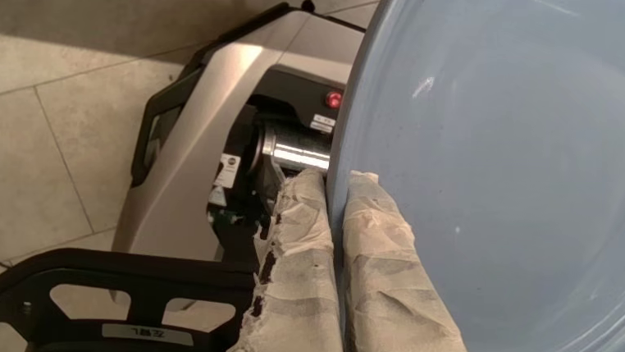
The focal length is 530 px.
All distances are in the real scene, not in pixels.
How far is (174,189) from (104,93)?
11.41 inches

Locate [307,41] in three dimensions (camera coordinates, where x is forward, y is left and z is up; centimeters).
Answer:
(88.1, 0.8, 21.5)

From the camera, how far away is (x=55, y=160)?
1.048 meters

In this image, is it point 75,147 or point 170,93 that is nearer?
point 170,93

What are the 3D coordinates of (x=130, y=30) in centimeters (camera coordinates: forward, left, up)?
(101.2, 34.2, 27.1)

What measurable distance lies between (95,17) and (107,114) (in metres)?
0.180

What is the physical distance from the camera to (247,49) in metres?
0.851

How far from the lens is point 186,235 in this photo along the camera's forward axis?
36.75 inches

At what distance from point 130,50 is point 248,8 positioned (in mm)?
242

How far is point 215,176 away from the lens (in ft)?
3.008

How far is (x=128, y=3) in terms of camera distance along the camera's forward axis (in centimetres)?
99.7

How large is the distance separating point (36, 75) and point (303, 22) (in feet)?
1.696

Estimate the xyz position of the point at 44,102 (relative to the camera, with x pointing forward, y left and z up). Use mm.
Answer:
(1007, 511, 140)

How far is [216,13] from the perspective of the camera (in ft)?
3.447

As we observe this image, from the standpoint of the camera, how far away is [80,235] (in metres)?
1.115

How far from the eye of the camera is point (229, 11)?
105.7cm

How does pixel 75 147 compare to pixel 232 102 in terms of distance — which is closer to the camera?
pixel 232 102

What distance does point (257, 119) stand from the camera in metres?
0.933

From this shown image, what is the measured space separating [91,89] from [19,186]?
9.76 inches

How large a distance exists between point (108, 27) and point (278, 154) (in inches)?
15.70
